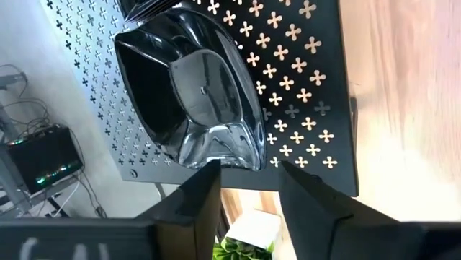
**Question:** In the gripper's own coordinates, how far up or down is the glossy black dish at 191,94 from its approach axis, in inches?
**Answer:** It's 1.1 inches up in the gripper's frame.

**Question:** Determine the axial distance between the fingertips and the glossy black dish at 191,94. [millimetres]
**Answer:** 41 millimetres from the fingertips.

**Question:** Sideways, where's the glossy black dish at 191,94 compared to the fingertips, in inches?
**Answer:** Probably 1.3 inches to the left.

